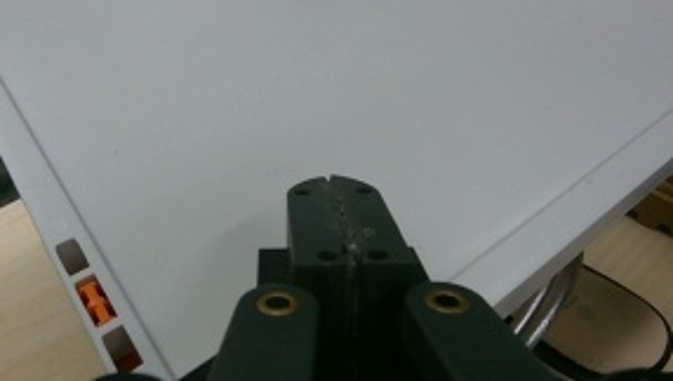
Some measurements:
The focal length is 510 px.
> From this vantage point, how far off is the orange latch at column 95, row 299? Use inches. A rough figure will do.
Close to 4 in.
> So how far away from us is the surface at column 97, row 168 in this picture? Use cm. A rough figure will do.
Depth: 13 cm.
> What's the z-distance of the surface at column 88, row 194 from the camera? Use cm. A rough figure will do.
Its depth is about 12 cm.
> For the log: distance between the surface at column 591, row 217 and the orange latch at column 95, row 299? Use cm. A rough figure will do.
Around 11 cm.
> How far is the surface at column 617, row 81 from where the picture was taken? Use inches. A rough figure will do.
I'd estimate 6 in.
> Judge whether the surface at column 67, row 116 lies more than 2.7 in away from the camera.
Yes
